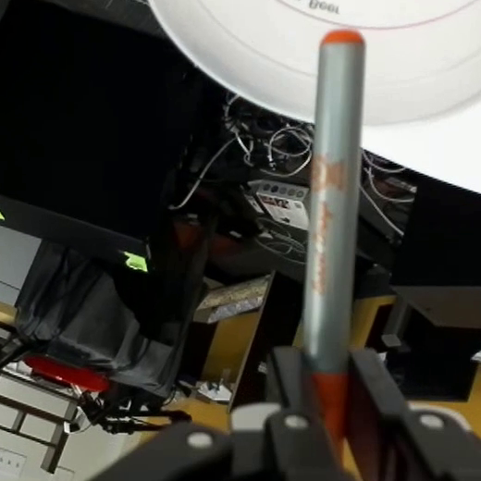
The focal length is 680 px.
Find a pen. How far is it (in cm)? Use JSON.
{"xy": [334, 206], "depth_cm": 15.8}
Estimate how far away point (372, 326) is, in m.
3.08
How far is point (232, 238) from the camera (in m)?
3.32
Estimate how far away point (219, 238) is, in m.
3.51
